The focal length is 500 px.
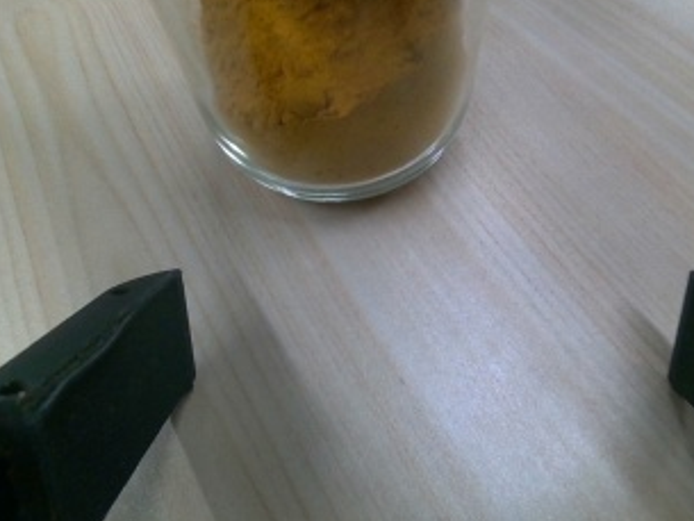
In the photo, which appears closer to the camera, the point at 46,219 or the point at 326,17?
the point at 326,17

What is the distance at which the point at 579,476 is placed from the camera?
10.8 cm

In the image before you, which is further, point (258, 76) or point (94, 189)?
point (94, 189)

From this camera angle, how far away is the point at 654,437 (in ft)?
0.36

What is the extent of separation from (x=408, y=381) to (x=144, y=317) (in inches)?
2.55

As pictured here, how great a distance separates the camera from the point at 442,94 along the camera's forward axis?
12.3 centimetres

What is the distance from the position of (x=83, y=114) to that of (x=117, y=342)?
121 mm

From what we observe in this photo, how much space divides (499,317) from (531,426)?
2.8cm

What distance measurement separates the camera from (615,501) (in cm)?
10.5

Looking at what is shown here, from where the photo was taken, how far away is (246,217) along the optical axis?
14.4cm

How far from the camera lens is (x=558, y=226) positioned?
0.453 ft

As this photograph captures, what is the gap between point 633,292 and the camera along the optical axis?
0.418ft

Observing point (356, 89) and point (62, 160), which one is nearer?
point (356, 89)

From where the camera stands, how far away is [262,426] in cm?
11.7

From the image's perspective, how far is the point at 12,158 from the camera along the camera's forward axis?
0.16 meters

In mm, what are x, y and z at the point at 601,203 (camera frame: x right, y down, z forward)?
(76, -17, 141)

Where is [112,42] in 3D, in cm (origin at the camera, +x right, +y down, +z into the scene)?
(-8.3, -7.8, 18.1)

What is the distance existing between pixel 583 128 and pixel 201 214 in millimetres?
123

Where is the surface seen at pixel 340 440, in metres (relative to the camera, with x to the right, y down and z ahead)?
(-0.001, 0.041, 0.114)

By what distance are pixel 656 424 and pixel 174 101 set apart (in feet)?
0.55

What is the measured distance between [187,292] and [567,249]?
0.343 feet
